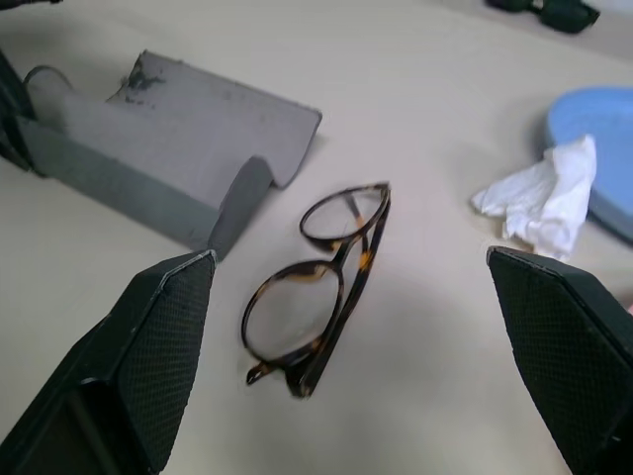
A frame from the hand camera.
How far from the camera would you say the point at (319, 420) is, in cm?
roughly 15.7 centimeters

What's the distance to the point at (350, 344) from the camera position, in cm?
roughly 18.2 centimeters

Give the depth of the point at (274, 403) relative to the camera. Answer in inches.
roughly 6.3 inches

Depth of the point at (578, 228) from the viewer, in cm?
roughly 21.6 centimeters

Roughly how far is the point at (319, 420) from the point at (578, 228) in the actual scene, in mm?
roughly 174 millimeters

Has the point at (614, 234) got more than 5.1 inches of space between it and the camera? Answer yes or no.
yes

